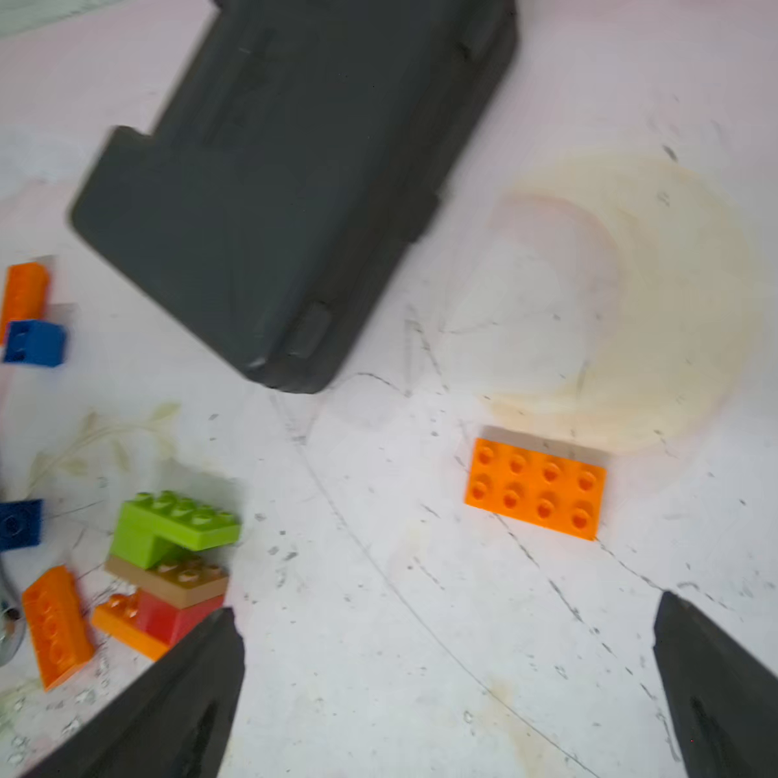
To find the small blue lego brick at (4,522) in the image after spotting the orange brick at (535,487), should I look left or right? left
If a sideways scanning beam hits the small blue lego brick at (4,522) after the orange brick at (535,487), is it travelling toward the left or right? left
If a radar at the camera scanned the scene, which of the orange brick at (535,487) or the small blue lego brick at (4,522) would give the shorter echo delay? the orange brick
